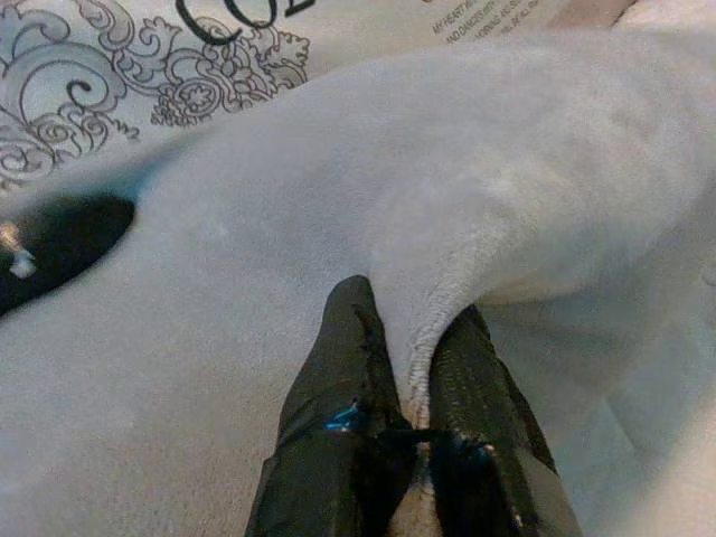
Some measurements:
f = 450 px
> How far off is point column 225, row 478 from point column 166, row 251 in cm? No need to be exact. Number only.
8
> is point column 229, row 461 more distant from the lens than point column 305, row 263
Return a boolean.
false
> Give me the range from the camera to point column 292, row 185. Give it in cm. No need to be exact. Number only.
13
